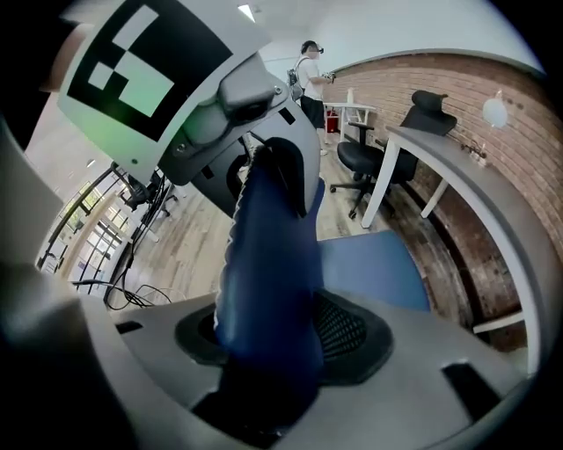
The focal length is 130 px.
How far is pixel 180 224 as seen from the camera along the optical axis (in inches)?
52.52

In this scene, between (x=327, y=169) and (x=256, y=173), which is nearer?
(x=256, y=173)

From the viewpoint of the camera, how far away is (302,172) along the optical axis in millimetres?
111

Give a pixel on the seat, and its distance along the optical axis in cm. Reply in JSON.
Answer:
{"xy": [369, 268], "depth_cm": 41.6}

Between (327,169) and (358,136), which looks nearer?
(327,169)

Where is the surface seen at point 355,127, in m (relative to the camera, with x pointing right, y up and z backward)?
(1.343, 1.711, -1.926)

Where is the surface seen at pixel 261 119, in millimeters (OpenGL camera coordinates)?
(-13, 69, -76)

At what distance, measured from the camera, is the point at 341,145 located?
971 mm

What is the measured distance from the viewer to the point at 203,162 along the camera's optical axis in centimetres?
8.0

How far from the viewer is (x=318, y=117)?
147.4 centimetres

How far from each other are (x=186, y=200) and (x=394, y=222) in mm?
2471

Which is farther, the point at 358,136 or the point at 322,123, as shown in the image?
the point at 358,136

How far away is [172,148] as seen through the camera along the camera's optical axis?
0.064 m

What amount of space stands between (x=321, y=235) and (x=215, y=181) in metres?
0.974

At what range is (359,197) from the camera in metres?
1.039

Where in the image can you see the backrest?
(268, 264)

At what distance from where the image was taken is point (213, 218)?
4.283ft

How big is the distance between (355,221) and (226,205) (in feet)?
3.684

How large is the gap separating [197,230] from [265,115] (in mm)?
1440
